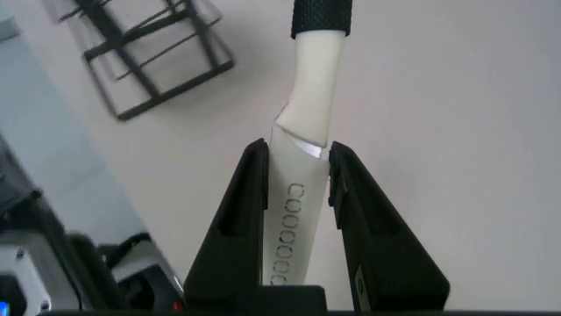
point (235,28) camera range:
33 centimetres
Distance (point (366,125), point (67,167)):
136 centimetres
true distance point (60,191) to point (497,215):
144 centimetres
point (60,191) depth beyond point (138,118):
90 centimetres
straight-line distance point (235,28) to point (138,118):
15 centimetres
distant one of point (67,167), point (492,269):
Point (67,167)
